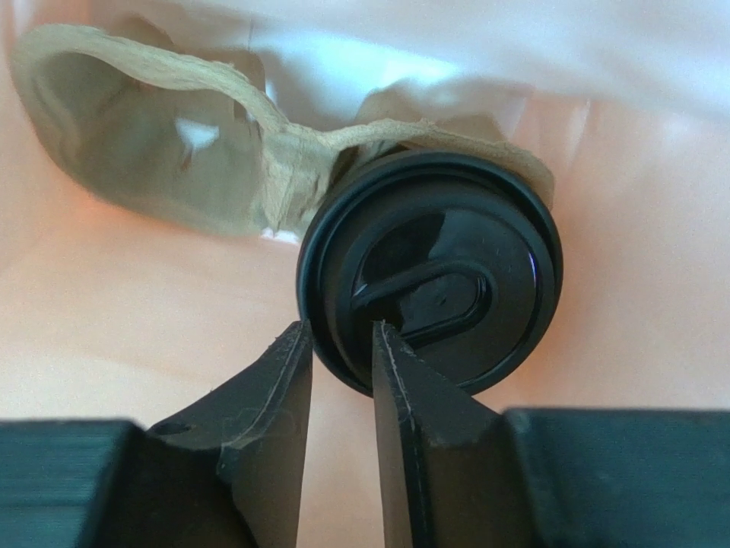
**Question:** Q: distance between the beige pulp carrier at 147,148 and the round black lid at 455,285? No need to be exact. Say it as you would aloud.
**Answer:** eighteen centimetres

**Question:** How much distance separates the camera from the round black lid at 455,285? No need to be exact. Say it as you would aloud.
**Answer:** sixteen centimetres

**Question:** the beige pulp carrier at 147,148 further from lens than point 284,441
Return a boolean.
**Answer:** true

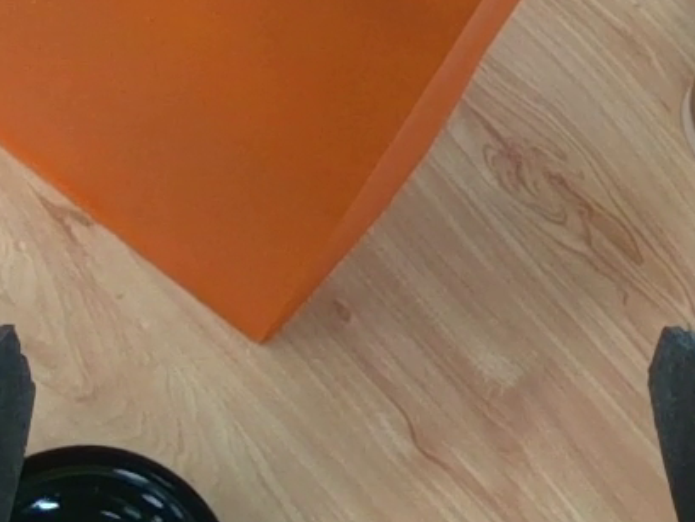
**Question:** Q: distance between point 417,310 and point 243,312? No need to be exact. Say it as you would aloud.
**Answer:** eight centimetres

**Question:** How much distance separates the camera from the bag at 141,5? No need to be exact. Say it as you would aloud.
**Answer:** twenty-five centimetres

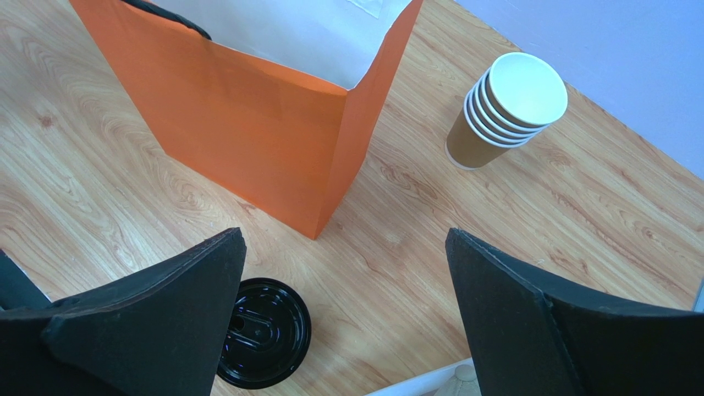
**Question:** Q: distance between the orange paper bag at 248,116 and point 390,267? No need to be exact. Say it as you would aloud.
**Answer:** twenty-six centimetres

**Question:** How much distance separates the camera from the orange paper bag at 248,116? No need to be exact. Say it as you would aloud.
**Answer:** twenty-three centimetres

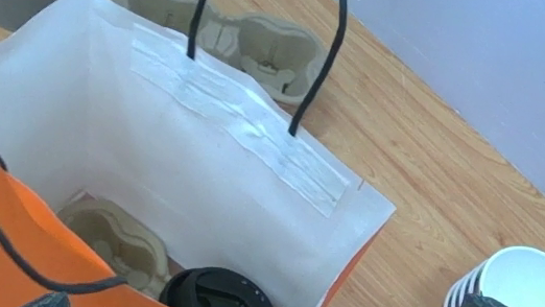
**Question:** Q: distance between point 58,31 and the cardboard carrier at 113,240? No need to be exact. Say it as you would aloud.
**Answer:** twenty-one centimetres

**Question:** How much distance separates the camera from the cardboard carrier at 113,240? No need to be exact. Say it as you would aloud.
**Answer:** fifty-four centimetres

